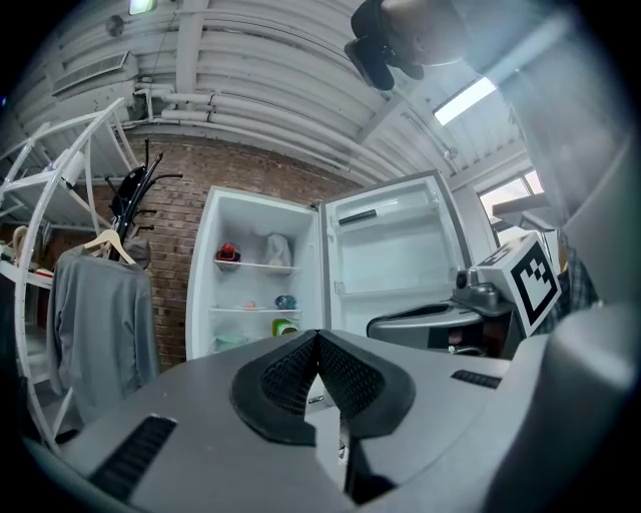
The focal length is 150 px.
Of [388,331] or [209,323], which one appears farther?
[209,323]

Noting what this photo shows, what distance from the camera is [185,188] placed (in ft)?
2.944

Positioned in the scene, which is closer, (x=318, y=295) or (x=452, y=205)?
(x=452, y=205)

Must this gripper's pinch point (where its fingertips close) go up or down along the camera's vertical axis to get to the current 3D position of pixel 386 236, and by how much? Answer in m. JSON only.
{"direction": "up", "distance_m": 0.112}

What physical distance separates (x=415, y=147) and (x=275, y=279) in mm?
2426

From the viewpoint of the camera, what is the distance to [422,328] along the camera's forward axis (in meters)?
0.104

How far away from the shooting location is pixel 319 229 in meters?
0.624

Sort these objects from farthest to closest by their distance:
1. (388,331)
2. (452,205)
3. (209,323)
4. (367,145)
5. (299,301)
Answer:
(367,145)
(299,301)
(209,323)
(452,205)
(388,331)

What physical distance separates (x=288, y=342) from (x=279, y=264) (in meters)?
0.728

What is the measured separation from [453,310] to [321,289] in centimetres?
46.3

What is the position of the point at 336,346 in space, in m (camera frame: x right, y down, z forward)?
(0.011, 0.057, 0.086)

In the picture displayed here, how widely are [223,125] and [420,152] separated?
2460 mm

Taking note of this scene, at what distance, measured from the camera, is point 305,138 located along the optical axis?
127.1cm

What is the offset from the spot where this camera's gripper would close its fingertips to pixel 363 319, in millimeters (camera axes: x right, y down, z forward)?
(132, 147, 332)

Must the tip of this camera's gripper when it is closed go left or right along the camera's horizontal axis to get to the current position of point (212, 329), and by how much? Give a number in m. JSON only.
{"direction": "left", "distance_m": 0.478}

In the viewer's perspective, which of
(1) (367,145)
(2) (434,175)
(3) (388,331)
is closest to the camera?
(3) (388,331)

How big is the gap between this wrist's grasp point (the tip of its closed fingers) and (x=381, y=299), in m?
0.378

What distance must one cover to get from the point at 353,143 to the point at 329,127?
0.401m

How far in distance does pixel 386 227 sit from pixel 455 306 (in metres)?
0.386

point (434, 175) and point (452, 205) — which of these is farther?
point (434, 175)

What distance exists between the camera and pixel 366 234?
19.76 inches

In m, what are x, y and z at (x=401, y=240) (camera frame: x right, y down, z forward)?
(0.260, -0.044, 0.439)

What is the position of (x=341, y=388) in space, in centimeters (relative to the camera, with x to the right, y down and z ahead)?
(1.3, 7.9, 7.2)

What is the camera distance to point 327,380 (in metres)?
0.087

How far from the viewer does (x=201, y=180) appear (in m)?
0.974

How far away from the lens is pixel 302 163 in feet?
5.029

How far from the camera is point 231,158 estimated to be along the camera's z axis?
45.15 inches
